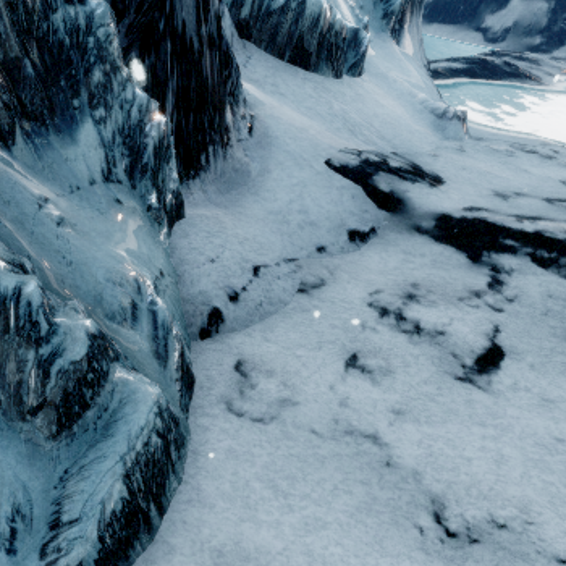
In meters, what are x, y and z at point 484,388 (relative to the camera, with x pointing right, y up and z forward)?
(2.09, -1.17, 5.85)

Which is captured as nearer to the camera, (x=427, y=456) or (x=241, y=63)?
(x=427, y=456)

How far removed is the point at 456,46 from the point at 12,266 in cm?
4315

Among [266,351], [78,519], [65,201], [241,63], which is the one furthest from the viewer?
[241,63]

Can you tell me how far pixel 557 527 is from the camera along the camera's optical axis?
14.9 feet

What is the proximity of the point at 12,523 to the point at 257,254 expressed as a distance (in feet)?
15.1

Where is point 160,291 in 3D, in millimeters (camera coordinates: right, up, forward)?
(-1262, -104, 5143)

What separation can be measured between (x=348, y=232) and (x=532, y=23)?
40585 millimetres

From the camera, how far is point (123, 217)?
17.4 feet

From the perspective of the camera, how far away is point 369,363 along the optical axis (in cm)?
583

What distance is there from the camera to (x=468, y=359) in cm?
618

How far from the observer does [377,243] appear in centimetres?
842

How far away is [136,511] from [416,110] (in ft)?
44.1

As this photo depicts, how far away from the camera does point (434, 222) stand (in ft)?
29.7

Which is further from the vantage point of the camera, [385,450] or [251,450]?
[385,450]

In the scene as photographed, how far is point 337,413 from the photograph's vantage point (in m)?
5.10

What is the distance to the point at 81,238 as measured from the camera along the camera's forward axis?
462 cm

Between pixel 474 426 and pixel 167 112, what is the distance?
513 centimetres

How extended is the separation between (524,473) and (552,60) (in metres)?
37.1

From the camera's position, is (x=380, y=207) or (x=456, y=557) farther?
(x=380, y=207)

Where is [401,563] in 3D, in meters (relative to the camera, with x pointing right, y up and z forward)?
(0.88, -2.15, 3.94)

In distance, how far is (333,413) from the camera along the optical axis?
16.7ft

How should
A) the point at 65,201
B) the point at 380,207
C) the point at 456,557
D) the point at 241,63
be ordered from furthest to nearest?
1. the point at 241,63
2. the point at 380,207
3. the point at 65,201
4. the point at 456,557
